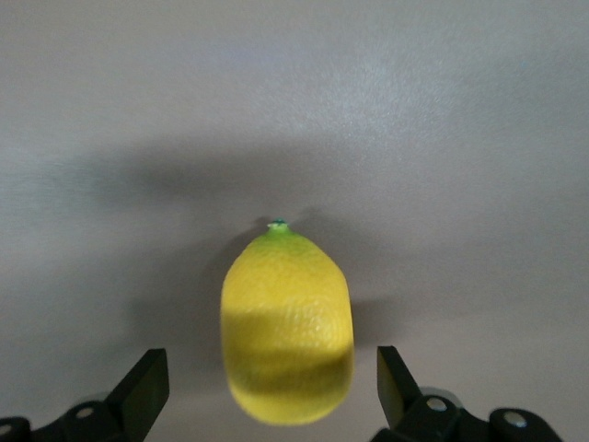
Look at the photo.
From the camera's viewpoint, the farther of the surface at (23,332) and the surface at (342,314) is the surface at (23,332).
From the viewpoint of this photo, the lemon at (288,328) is 0.136 meters away.
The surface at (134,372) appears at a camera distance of 0.127 meters.
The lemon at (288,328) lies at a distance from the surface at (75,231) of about 0.127 meters.
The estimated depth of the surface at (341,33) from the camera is 0.163 meters.
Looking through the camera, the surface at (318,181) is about 0.179 meters away.
